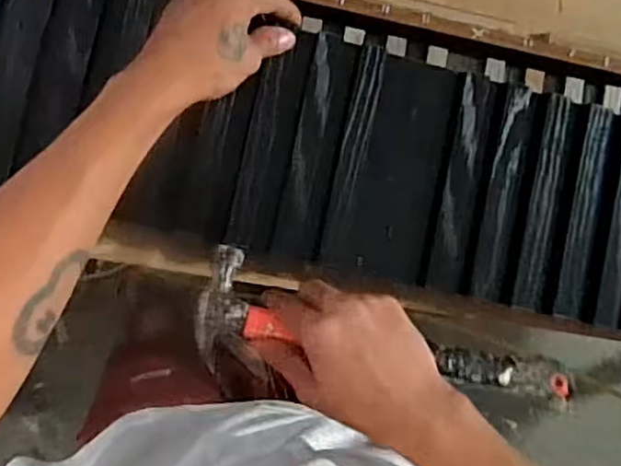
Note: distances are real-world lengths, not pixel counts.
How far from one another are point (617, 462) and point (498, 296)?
153.9cm

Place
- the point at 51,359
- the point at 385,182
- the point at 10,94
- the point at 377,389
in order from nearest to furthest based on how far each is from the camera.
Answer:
the point at 377,389 → the point at 10,94 → the point at 385,182 → the point at 51,359

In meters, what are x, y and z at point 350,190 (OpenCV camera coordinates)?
(0.030, -0.035, 0.519)

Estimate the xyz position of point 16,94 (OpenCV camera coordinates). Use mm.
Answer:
(-216, -102, 458)

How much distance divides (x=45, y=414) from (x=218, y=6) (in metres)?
1.188

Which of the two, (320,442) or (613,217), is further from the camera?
(613,217)

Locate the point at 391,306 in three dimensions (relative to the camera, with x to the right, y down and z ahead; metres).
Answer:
(0.053, 0.048, 0.452)

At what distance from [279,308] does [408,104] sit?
0.629 ft

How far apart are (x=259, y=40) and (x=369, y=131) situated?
118 millimetres

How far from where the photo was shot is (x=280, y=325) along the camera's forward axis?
476mm

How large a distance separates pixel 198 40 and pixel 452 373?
287 millimetres

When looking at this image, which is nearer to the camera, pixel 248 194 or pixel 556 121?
pixel 248 194

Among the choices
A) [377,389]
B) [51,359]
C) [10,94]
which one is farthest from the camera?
[51,359]

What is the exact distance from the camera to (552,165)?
21.69 inches

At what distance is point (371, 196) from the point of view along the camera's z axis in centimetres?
52.5

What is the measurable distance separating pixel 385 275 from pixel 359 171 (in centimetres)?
8.5

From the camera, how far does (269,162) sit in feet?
1.639

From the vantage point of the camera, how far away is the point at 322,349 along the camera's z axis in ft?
1.383

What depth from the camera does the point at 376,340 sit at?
42.7 cm

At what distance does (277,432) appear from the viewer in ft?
1.670

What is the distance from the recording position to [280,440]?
49.3 cm

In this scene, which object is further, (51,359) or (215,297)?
(51,359)

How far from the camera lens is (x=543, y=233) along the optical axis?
1.815 feet
